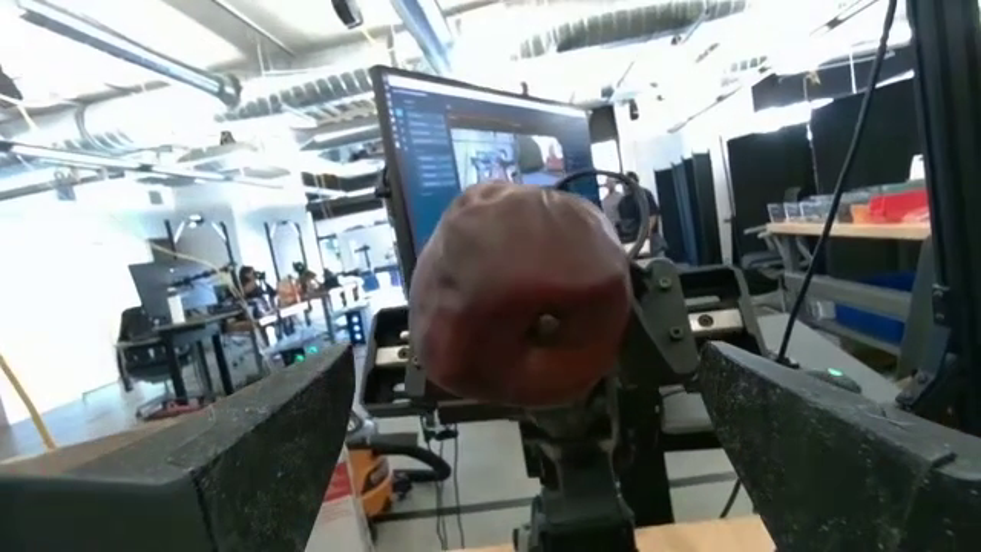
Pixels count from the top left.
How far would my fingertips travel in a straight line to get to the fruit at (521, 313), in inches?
about 0.7 in

